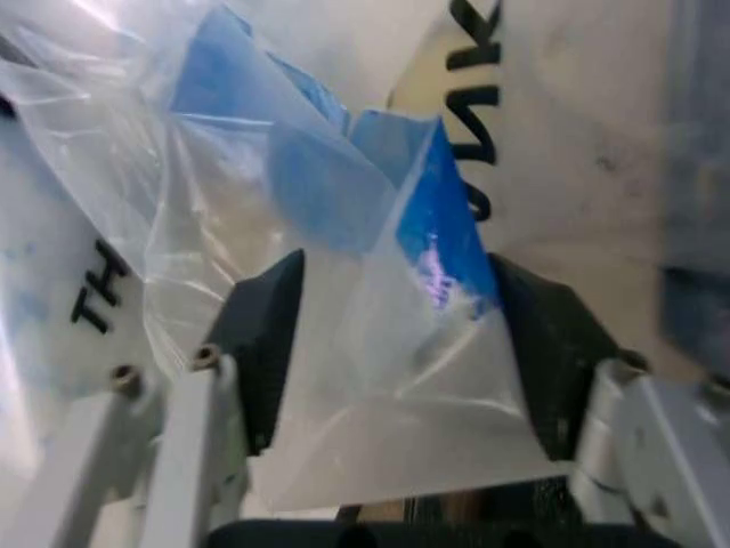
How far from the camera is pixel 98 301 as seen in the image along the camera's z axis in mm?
238

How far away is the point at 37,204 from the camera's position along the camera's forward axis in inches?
8.04

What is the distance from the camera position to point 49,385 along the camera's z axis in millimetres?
224

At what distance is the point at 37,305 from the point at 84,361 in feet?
0.13

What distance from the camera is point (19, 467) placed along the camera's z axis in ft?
0.77

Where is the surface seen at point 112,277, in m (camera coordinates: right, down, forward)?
(-0.165, 0.000, 0.243)

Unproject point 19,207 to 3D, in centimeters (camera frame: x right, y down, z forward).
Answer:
(-18.5, -2.9, 19.9)

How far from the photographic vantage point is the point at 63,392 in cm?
22.9

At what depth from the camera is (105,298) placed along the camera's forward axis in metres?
0.24

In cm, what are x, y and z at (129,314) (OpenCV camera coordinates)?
(-16.2, 1.9, 25.6)

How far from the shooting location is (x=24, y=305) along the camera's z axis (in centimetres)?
20.8

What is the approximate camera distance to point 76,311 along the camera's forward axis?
22.7 cm

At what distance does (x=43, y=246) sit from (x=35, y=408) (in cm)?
7.4

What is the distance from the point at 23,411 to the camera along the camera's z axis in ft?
0.71
